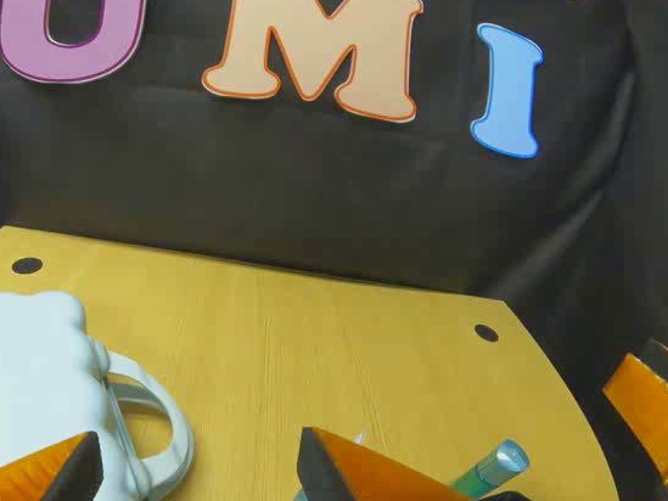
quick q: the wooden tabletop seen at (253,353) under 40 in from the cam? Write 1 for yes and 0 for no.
1
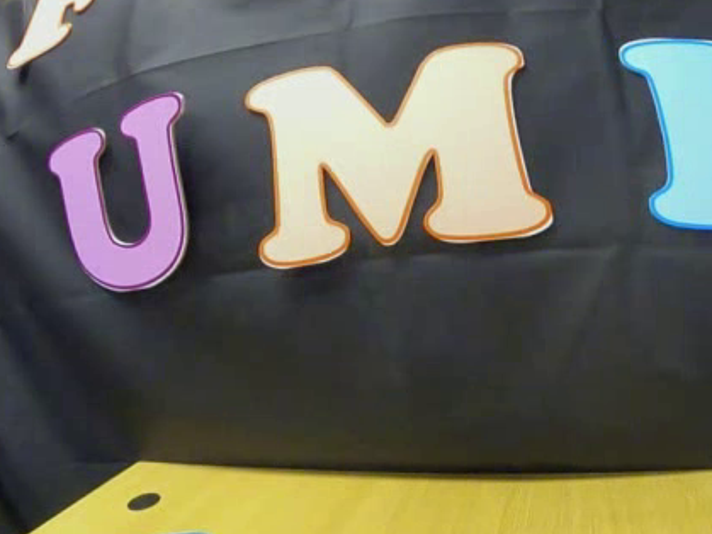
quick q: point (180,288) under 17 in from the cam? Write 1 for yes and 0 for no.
0
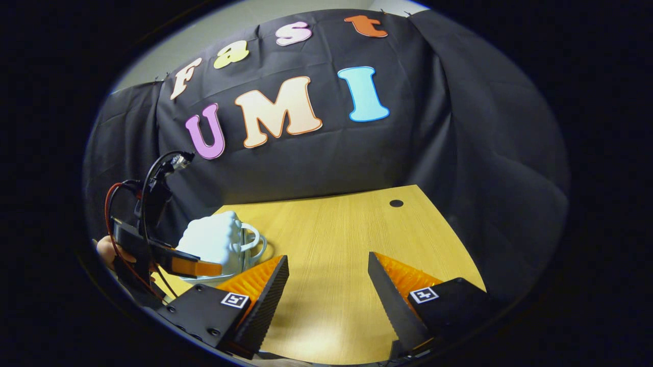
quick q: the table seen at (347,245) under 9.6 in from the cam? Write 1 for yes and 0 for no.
0
